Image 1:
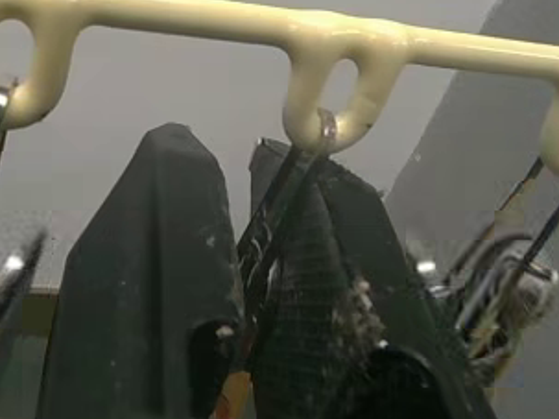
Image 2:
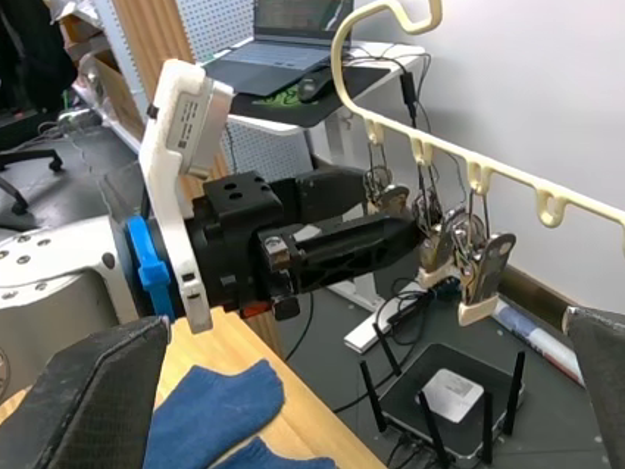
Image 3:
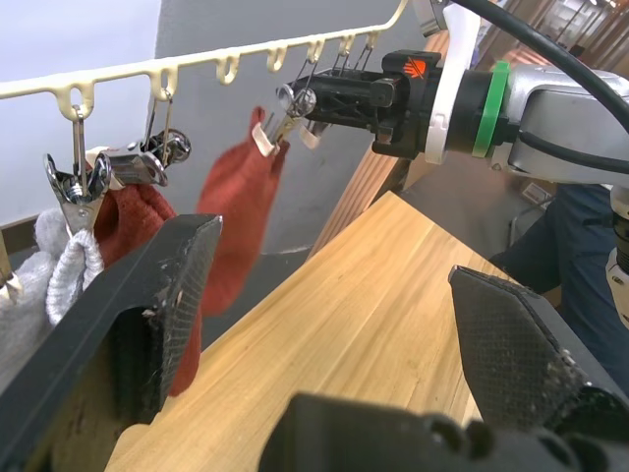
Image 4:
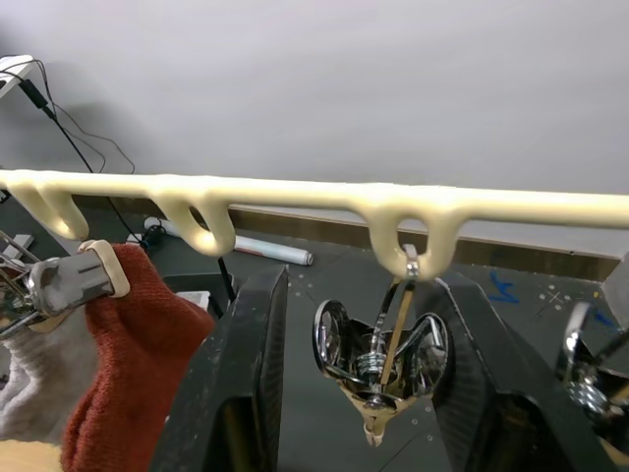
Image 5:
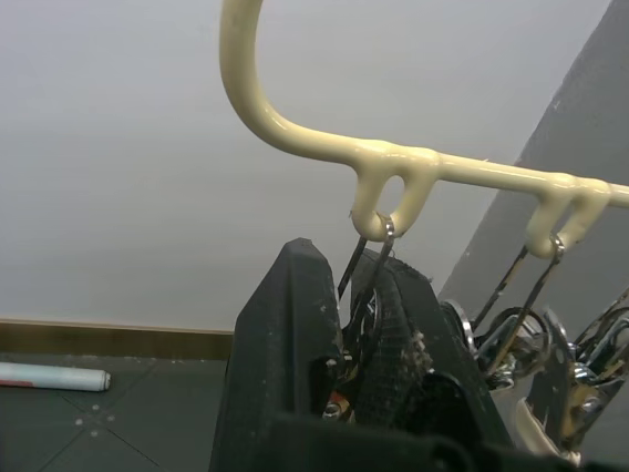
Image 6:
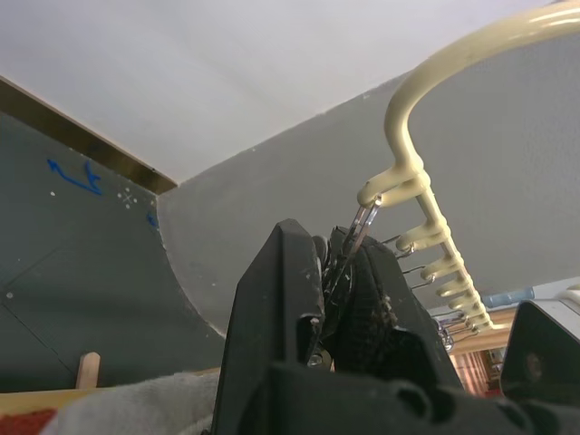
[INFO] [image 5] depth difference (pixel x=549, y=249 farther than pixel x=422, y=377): 70 millimetres
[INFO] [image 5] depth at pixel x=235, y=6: 79 millimetres
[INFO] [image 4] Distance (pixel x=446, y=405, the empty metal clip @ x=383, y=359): 20 millimetres
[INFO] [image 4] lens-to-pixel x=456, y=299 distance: 77 millimetres
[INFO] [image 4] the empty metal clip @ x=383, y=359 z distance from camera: 93 millimetres
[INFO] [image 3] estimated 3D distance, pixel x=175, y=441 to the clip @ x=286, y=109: 267 millimetres
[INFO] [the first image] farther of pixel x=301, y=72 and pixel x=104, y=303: Pixel x=301, y=72
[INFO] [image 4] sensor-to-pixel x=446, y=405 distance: 76 millimetres
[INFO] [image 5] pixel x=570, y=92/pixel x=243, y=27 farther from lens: Pixel x=570, y=92
